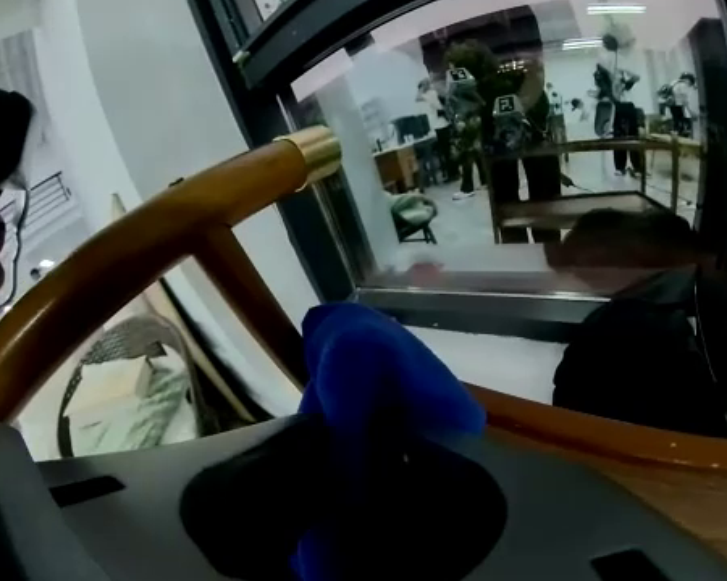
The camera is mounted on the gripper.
how far between the blue cloth @ column 375, row 367 and point column 175, row 131
A. 112.9 centimeters
B. 52.7 centimeters
C. 24.6 centimeters
Answer: B
The blue cloth @ column 375, row 367: less than 6.3 centimeters from camera?
A. No
B. Yes
Answer: A
what depth is point column 359, row 267 at
A. 11.6 centimeters
B. 21.6 centimeters
C. 40.3 centimeters
D. 75.1 centimeters
Answer: D
From point column 529, row 347, how far is point column 535, row 430?
A. 12.4 centimeters
B. 22.8 centimeters
C. 41.6 centimeters
D. 6.8 centimeters
Answer: C
Identify whichever of point column 529, row 347 and point column 280, row 188 lies farther from the camera.
A. point column 529, row 347
B. point column 280, row 188
Answer: A
Depth estimate for point column 288, row 144, please.
A. 20.0 centimeters
B. 38.2 centimeters
C. 10.5 centimeters
Answer: C
For this image, determine the depth of point column 535, row 430.
A. 8.2 centimeters
B. 17.2 centimeters
Answer: A
Distance of point column 176, row 244 from the lens?
A. 7.5 centimeters
B. 3.6 centimeters
Answer: A
